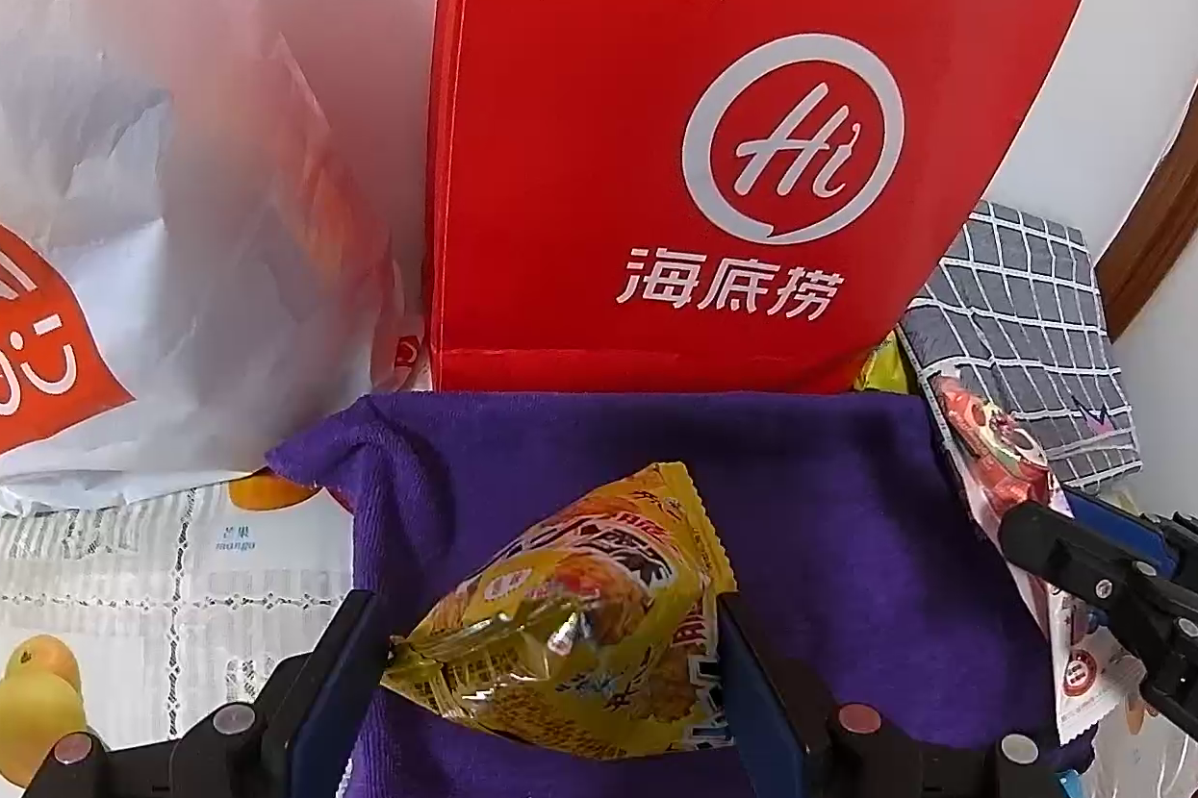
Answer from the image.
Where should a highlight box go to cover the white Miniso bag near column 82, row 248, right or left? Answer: left
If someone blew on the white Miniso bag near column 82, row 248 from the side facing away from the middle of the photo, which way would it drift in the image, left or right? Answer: right
